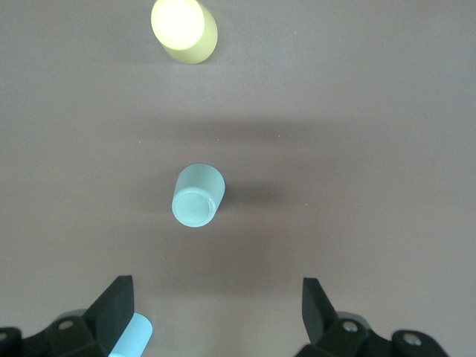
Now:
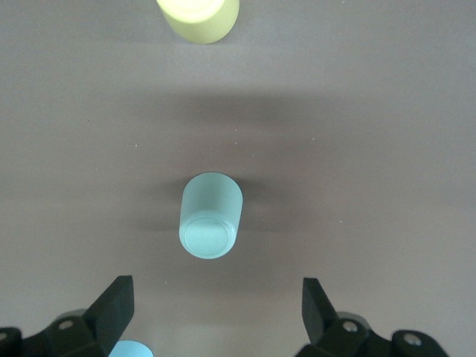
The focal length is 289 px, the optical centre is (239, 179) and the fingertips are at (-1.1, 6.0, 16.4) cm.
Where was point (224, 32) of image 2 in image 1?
[207, 54]
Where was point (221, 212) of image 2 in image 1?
[205, 189]
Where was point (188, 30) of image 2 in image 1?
[178, 54]
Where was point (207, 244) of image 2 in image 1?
[193, 212]
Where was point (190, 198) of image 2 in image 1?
[181, 181]
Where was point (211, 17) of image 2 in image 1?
[195, 45]
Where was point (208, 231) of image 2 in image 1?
[194, 203]
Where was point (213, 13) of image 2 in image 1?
[196, 41]
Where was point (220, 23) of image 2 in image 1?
[202, 48]
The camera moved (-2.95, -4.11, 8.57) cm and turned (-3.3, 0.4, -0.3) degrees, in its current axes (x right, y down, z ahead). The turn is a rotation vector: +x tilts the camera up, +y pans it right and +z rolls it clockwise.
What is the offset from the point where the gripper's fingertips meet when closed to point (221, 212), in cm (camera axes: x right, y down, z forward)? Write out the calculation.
In image 1: (205, 189)
Lens distortion: small
Without the rotation = (205, 189) rotated by (3.3, -0.4, 0.3) degrees = (203, 172)
Disparity in y = 172 - 212 = -40 px
Pixels from centre = 172 - 179 = -7 px
Depth = (focal length * move down - pixels from centre * move ahead) / disparity = (289 * (-4.11) - (-7) * 8.57) / (-40) = (-1187.79 - (-59.99)) / (-40) = -1127.8 / (-40) = 28.2 cm
Right of the camera = (x - centre x) * depth / focal length = (221 - 239) * 28.2 / 289 = -1.8 cm
Down from the camera = (y - centre y) * depth / focal length = (212 - 179) * 28.2 / 289 = 3.2 cm
Offset = (right, down, depth) - fingertips = (-1.8, 3.2, 28.2) - (-1.1, 6.0, 16.4) = (-0.7, -2.8, 11.8) cm
Would the fingertips close on that exact spot? no
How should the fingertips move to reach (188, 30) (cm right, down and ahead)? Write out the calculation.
In image 1: (178, 54)
Lens distortion: small, but there's too little parallax to triangulate reliably
Estimated depth ≈ 24.1 cm
Right of the camera ≈ -4.3 cm
Down from the camera ≈ -12.6 cm
Offset = (right, down, depth) - fingertips = (-4.3, -12.6, 24.1) - (-1.1, 6.0, 16.4) = (-3.2, -18.6, 7.7) cm
Would the fingertips close on that exact spot? no
